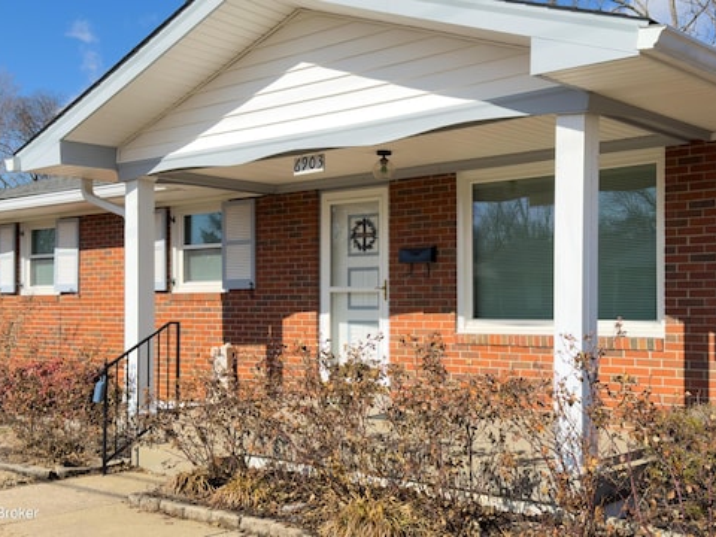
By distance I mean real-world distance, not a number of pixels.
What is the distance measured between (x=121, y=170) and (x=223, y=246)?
2.04 meters

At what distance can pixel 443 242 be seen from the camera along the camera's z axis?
8541 mm

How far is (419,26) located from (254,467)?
11.2 feet

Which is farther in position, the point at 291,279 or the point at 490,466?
the point at 291,279

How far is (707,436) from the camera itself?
15.4 feet

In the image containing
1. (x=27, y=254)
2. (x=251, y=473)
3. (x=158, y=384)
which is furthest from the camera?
(x=27, y=254)

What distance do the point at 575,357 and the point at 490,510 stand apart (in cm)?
108

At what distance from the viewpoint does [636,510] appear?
179 inches

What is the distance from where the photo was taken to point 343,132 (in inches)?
270

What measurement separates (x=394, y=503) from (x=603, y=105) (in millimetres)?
2776

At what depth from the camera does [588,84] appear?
537 centimetres

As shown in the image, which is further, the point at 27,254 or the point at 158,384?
the point at 27,254

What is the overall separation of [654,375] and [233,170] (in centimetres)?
442

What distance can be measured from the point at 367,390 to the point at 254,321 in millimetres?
4746

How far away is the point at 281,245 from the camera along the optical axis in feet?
33.0

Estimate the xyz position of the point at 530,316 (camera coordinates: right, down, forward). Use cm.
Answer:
(153, 43, 793)

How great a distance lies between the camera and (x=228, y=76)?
7.79 meters

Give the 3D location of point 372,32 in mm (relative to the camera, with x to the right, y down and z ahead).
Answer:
(105, -1752, 6628)

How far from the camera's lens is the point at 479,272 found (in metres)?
8.34

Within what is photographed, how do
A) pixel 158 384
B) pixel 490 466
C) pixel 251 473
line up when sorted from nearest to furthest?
pixel 490 466 → pixel 251 473 → pixel 158 384

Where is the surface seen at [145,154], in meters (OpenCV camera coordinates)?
(-2.03, -1.09, 8.57)

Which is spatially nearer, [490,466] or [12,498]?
[490,466]

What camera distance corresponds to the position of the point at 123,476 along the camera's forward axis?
781 centimetres
